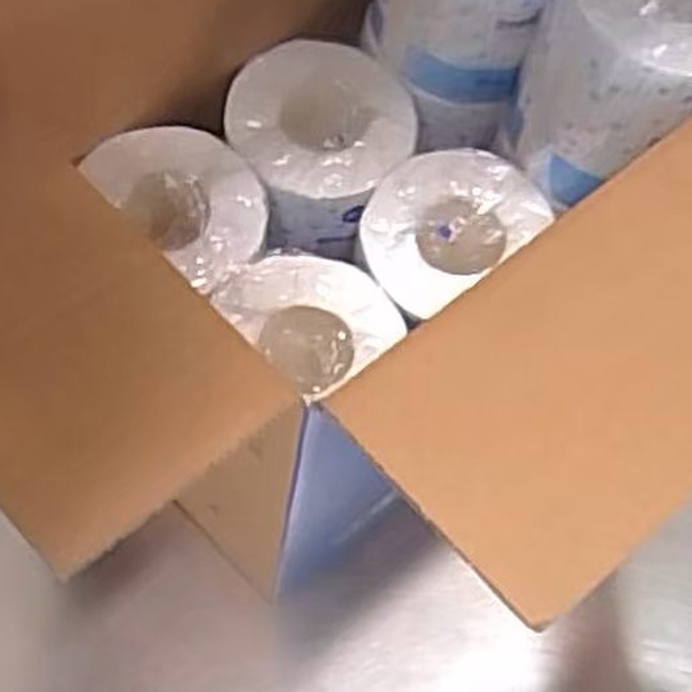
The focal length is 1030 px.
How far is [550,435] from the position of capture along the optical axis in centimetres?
34.1

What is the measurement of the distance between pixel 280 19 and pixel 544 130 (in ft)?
0.490

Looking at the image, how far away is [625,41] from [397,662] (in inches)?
15.23

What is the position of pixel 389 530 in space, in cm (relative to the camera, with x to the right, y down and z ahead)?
(2.8, 12.0, 66.4)

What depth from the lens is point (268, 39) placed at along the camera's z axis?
53.9 centimetres

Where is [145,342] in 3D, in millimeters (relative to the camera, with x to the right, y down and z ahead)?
(-65, -1, 332)

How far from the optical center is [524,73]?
0.502 m

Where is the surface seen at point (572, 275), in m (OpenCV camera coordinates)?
(0.082, -0.026, 0.375)

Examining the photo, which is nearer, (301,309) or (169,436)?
(169,436)

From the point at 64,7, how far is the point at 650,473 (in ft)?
0.894

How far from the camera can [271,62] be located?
54.4 centimetres

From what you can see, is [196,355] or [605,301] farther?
[605,301]

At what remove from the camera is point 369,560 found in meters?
0.656

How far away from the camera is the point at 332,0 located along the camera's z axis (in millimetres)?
553

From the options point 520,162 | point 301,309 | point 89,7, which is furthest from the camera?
point 520,162

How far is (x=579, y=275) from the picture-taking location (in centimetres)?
37.5

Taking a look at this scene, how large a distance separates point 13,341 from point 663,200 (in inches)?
9.50

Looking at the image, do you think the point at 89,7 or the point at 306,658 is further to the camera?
the point at 306,658

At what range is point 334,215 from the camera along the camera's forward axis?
52.3 centimetres

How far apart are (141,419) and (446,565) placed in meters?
0.382

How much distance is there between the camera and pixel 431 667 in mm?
631

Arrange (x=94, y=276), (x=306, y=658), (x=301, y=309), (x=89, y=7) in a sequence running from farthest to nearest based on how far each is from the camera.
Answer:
1. (x=306, y=658)
2. (x=301, y=309)
3. (x=89, y=7)
4. (x=94, y=276)

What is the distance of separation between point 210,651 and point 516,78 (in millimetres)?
373
